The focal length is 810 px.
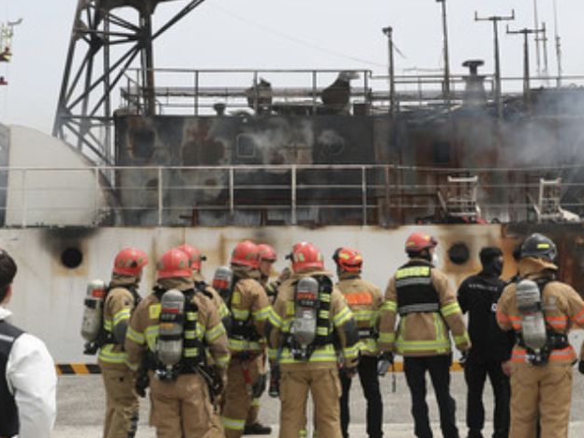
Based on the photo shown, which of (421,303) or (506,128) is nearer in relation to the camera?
(421,303)

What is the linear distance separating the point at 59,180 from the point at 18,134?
1119mm

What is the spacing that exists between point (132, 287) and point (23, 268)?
6468 millimetres

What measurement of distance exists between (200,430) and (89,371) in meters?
7.25

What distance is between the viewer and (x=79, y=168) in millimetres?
13918

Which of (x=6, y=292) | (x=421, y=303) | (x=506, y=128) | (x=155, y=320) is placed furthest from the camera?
(x=506, y=128)

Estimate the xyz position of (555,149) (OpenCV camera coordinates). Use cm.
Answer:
(515, -137, 1608)

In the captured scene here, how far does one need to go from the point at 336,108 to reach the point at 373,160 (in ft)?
4.65

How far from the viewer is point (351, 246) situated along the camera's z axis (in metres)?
13.3

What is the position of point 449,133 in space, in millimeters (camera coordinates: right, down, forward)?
(3077, -1676, 15985)

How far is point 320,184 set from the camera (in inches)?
610

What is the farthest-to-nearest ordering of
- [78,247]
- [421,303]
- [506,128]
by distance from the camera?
[506,128] → [78,247] → [421,303]

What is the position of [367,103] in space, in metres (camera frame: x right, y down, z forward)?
(1.50, -2.29, 16.10)

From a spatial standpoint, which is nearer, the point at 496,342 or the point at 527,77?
the point at 496,342

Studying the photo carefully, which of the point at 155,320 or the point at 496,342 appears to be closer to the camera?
the point at 155,320

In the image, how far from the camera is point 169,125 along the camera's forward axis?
1529 centimetres

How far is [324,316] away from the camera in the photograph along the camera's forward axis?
6624 mm

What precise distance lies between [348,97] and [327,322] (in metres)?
10.1

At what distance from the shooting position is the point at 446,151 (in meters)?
16.0

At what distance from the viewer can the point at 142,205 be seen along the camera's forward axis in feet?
49.0

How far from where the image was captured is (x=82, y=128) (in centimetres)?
1788

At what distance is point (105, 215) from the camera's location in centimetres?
1499

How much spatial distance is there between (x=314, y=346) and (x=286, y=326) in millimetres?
278
